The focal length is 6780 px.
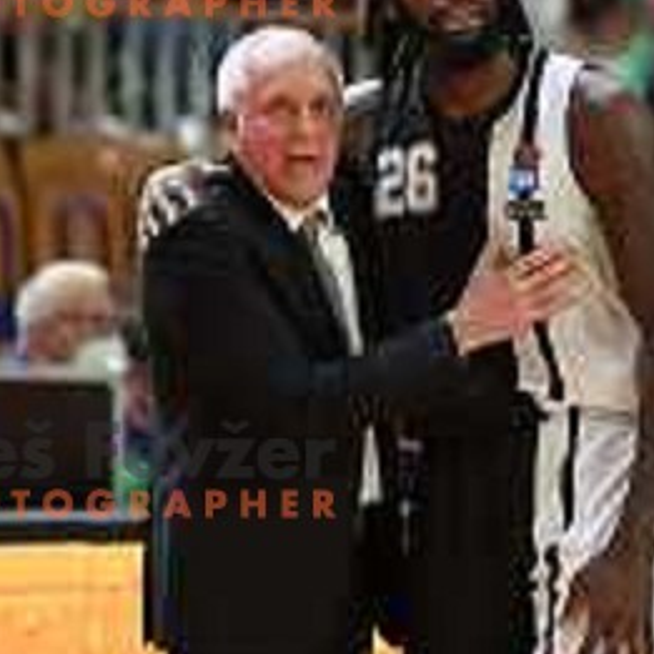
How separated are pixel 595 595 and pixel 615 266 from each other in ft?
1.59

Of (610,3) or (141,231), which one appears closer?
(141,231)

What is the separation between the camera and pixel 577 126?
9.67 metres

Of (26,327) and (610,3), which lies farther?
(610,3)

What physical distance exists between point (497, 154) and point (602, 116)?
174 mm

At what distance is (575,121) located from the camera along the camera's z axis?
9.67 metres

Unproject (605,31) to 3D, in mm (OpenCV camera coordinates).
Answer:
(570, -606, 13884)

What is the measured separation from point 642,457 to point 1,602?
1591 mm

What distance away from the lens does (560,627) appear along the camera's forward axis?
9.67 m

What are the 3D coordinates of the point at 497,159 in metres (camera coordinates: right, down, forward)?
(0.25, -0.24, 9.76)

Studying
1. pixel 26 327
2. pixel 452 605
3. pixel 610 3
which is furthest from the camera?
pixel 610 3

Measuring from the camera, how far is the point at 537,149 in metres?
9.72

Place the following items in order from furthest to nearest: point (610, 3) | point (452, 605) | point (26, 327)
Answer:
point (610, 3), point (26, 327), point (452, 605)

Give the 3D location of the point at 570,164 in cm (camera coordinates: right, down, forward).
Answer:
(35, -23, 970)

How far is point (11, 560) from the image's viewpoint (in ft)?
35.7

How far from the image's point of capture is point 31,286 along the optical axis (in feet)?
40.0

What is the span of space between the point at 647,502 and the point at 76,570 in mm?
1511

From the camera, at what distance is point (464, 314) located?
31.9ft

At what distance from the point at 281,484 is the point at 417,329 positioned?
0.32 metres

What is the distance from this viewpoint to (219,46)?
37.7 feet

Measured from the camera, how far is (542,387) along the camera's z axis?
9.74 metres

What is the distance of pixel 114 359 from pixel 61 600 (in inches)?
28.8

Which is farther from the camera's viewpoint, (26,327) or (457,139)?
(26,327)
